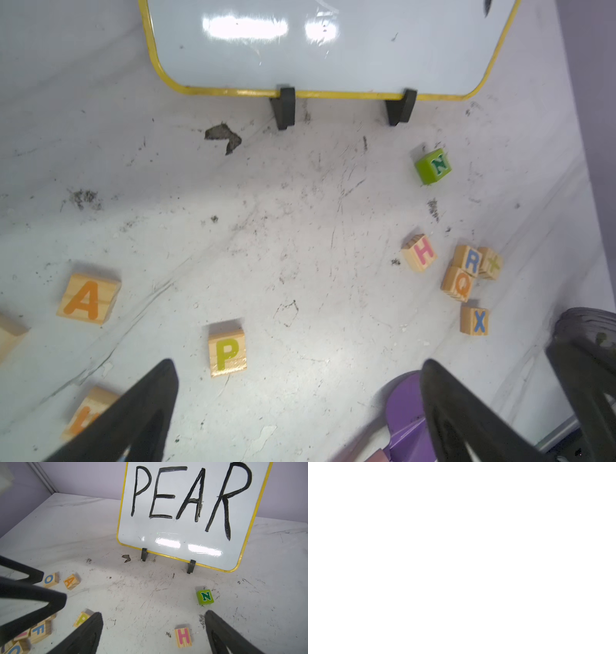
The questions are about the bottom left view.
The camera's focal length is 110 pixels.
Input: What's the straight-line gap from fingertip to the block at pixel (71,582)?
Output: about 303 millimeters
